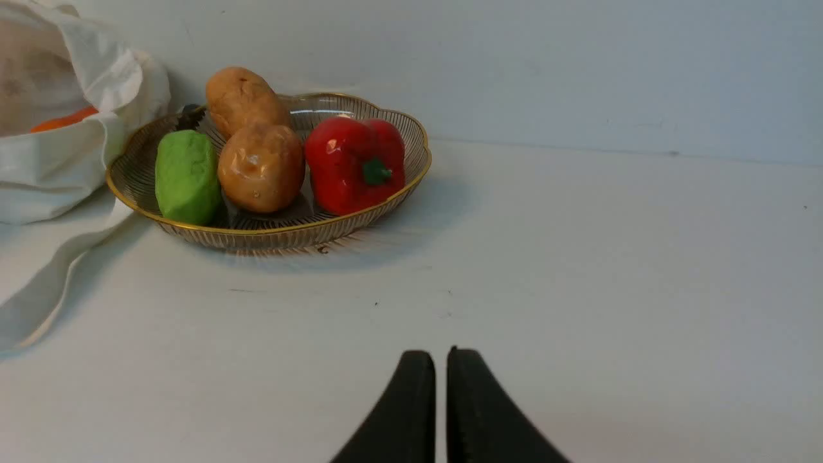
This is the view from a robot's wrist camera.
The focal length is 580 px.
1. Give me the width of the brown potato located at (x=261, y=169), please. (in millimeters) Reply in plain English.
Something like 62 mm.
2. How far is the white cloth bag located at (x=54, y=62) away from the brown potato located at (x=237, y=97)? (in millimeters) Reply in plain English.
I'd say 197 mm.
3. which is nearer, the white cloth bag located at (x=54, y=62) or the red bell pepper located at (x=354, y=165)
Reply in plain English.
I'd say the red bell pepper.
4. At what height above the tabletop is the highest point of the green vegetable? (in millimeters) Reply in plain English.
Its top is 53 mm up.
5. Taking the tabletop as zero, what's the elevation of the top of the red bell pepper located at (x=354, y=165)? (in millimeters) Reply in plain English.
It reaches 73 mm.
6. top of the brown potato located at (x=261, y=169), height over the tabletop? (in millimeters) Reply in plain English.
Its top is 66 mm up.
